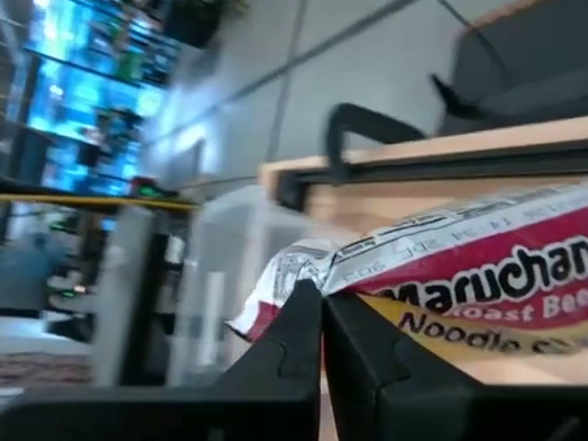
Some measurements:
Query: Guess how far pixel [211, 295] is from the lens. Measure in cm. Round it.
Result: It's roughly 51 centimeters from the lens.
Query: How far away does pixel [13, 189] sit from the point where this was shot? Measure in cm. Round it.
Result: 109 centimeters, roughly.
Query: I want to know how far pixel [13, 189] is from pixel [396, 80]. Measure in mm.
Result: About 1469 millimeters, straight-line.
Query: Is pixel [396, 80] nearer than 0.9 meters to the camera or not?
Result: No.
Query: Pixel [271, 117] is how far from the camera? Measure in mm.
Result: 2872 millimeters, roughly.
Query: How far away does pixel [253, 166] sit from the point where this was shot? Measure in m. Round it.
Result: Roughly 2.97 meters.
